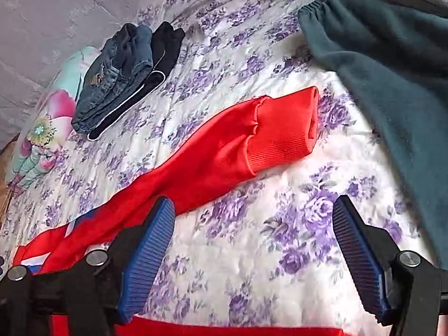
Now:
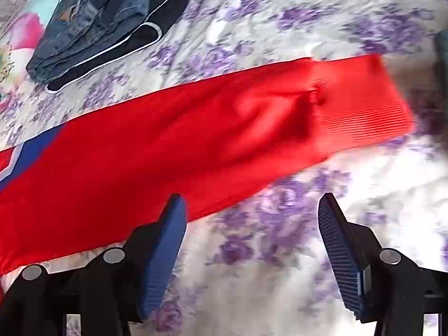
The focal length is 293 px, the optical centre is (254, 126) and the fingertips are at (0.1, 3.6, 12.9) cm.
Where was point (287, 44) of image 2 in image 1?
[236, 54]
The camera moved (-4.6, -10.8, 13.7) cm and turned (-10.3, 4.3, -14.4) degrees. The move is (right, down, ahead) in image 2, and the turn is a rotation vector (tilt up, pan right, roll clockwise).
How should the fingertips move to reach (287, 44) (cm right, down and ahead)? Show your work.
Match in image 1: (236, 54)
Lens distortion: small
Without the rotation = (236, 54) rotated by (10.3, -4.3, 14.4) degrees = (239, -10)
Disparity in y = -10 - 44 = -54 px
Pixels from centre = -10 - 126 = -136 px
Depth = (focal length * move down - pixels from centre * move ahead) / disparity = (293 * (-10.8) - (-136) * 13.7) / (-54) = (-3164.4 - (-1863.2)) / (-54) = -1301.2 / (-54) = 24.1 cm
Right of the camera: about 2.8 cm
Down from the camera: about -6.9 cm
From the fingertips = (right, down, depth) - fingertips = (2.8, -6.9, 24.1) - (0.1, 3.6, 12.9) = (2.7, -10.5, 11.2) cm
Is that point where the fingertips would close? no
